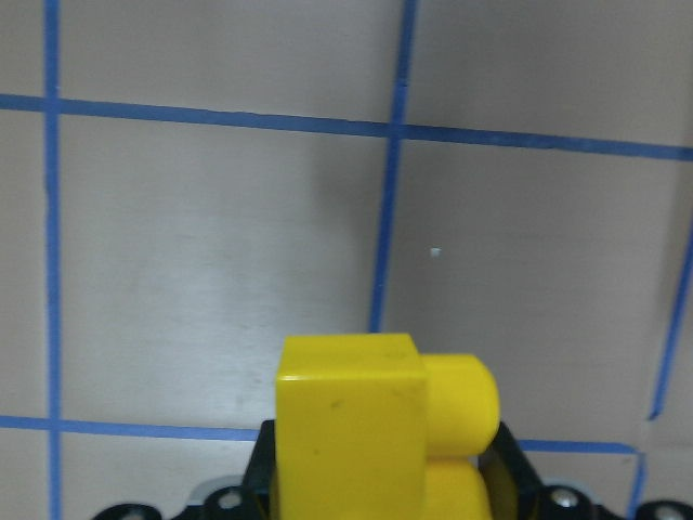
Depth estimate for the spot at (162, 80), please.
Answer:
34.1 cm
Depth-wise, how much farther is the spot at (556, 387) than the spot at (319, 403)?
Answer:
29.6 cm
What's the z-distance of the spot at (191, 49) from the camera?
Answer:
33.7 cm
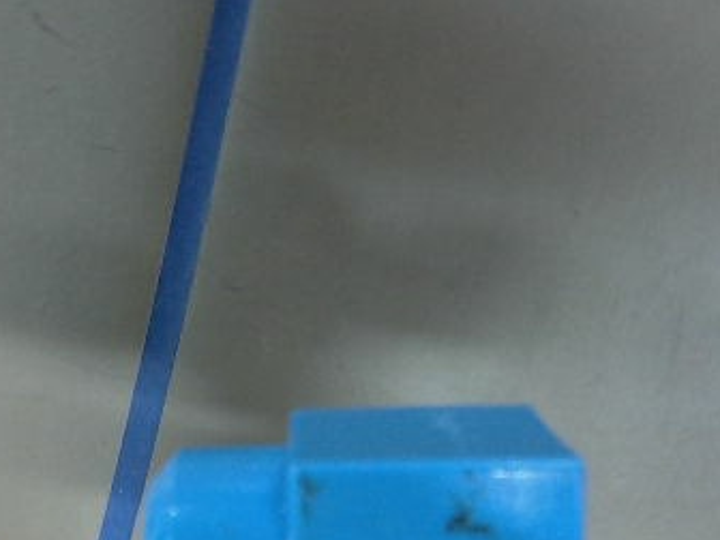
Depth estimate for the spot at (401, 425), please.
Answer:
15.0 cm
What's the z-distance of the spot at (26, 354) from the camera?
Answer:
29.0 cm
